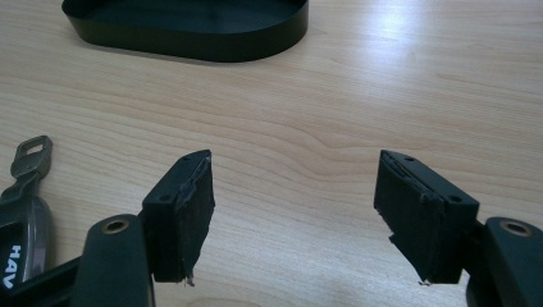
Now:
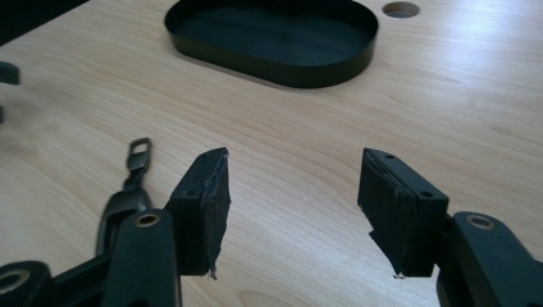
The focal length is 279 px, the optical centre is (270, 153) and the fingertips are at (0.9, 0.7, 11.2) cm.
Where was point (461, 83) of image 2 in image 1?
[398, 41]
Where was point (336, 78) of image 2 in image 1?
[273, 47]
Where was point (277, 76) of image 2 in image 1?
[208, 52]
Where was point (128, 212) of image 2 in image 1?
[15, 227]
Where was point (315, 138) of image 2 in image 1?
[259, 108]
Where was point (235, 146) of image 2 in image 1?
[163, 129]
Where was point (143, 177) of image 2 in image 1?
[40, 184]
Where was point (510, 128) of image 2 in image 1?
[452, 74]
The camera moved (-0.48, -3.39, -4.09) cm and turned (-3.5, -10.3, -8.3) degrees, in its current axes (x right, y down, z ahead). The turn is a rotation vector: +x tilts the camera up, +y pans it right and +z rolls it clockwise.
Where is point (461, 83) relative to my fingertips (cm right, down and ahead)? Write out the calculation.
Same point in image 1: (398, 41)
Lens distortion: small
Corrected for the turn = (398, 41) rotated by (3.5, 10.3, 8.3) degrees = (489, 33)
Parallax in y = 33 - 83 = -50 px
Pixels from centre = 33 - 153 = -120 px
Depth = (focal length × move down - pixels from centre × move ahead) / parallax = (279 × (-3.39) - (-120) × (-4.09)) / (-50) = (-945.81 - 490.8) / (-50) = -1436.61 / (-50) = 28.7 cm
Right of the camera ≈ 19.8 cm
Down from the camera ≈ -7.2 cm
Offset = (right, down, depth) - fingertips = (19.8, -7.2, 28.7) - (0.9, 0.7, 11.2) = (18.9, -7.9, 17.5) cm
Would the fingertips close on that exact spot? no
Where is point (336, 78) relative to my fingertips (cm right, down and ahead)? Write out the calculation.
Same point in image 1: (273, 47)
Lens distortion: small
Corrected for the turn = (273, 47) rotated by (3.5, 10.3, 8.3) degrees = (342, 30)
Parallax in y = 30 - 78 = -48 px
Pixels from centre = 30 - 153 = -123 px
Depth = (focal length × move down - pixels from centre × move ahead) / parallax = (279 × (-3.39) - (-123) × (-4.09)) / (-48) = (-945.81 - 503.07) / (-48) = -1448.88 / (-48) = 30.2 cm
Right of the camera = (x - centre x) × depth / focal length = (336 - 270) × 30.2 / 279 = 7.1 cm
Down from the camera = (y - centre y) × depth / focal length = (78 - 153) × 30.2 / 279 = -8.1 cm
Offset = (right, down, depth) - fingertips = (7.1, -8.1, 30.2) - (0.9, 0.7, 11.2) = (6.2, -8.8, 19.0) cm
Would the fingertips close on that exact spot? no
